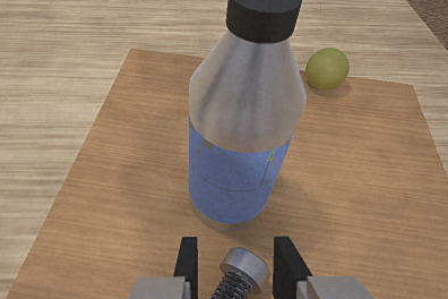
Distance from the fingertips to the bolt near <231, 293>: 6 centimetres.
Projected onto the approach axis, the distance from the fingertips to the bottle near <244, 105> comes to 2 centimetres.
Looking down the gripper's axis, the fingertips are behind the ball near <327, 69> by 20 centimetres.
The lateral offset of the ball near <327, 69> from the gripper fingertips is 10 centimetres right.
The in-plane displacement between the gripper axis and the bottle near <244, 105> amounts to 0 centimetres right and 7 centimetres up.
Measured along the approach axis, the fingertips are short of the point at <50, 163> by 14 centimetres.
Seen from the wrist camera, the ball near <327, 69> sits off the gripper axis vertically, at 10 centimetres up.
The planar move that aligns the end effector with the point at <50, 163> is 15 centimetres left and 2 centimetres up.
